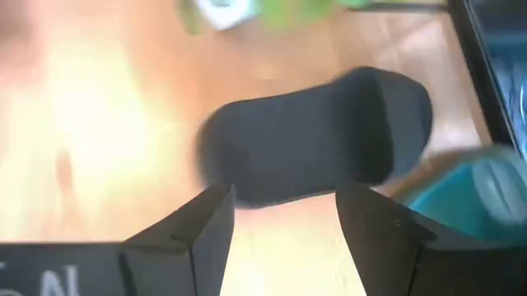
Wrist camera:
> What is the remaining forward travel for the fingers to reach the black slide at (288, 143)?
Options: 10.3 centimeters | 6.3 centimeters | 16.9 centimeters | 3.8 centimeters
10.3 centimeters
